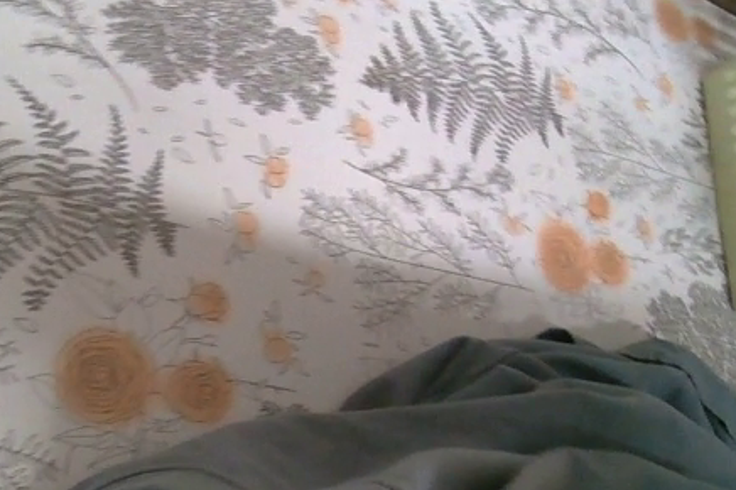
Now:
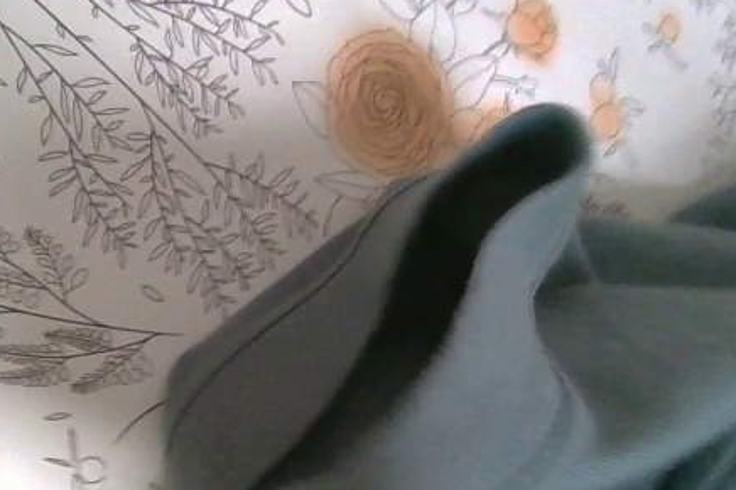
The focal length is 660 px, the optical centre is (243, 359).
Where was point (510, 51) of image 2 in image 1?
[192, 321]
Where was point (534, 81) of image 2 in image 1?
[214, 337]
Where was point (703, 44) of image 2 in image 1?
[343, 284]
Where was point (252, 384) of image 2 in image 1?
out of view
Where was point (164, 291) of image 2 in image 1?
out of view
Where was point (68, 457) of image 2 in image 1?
out of view
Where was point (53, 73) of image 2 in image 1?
out of view
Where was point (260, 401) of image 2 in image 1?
out of view
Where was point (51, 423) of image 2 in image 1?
out of view
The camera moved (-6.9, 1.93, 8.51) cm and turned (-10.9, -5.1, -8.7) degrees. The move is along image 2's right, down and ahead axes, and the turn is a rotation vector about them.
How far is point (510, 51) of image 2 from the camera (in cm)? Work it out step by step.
In image 1: (192, 321)
Lens distortion: small
Corrected for the turn = (192, 321) rotated by (10.9, 5.1, 8.7) degrees = (266, 190)
Parallax in x = 266 - 510 = -244 px
Pixels from centre = 266 - 243 = 23 px
Depth = (focal length * move right - pixels from centre * move ahead) / parallax = (660 * (-6.9) - 23 * 8.51) / (-244) = (-4554 - 195.73) / (-244) = -4749.73 / (-244) = 19.5 cm
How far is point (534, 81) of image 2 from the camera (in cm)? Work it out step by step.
In image 1: (214, 337)
Lens distortion: small
Corrected for the turn = (214, 337) rotated by (10.9, 5.1, 8.7) degrees = (286, 210)
Parallax in x = 286 - 534 = -248 px
Pixels from centre = 286 - 243 = 43 px
Depth = (focal length * move right - pixels from centre * move ahead) / parallax = (660 * (-6.9) - 43 * 8.51) / (-248) = (-4554 - 365.93) / (-248) = -4919.93 / (-248) = 19.8 cm
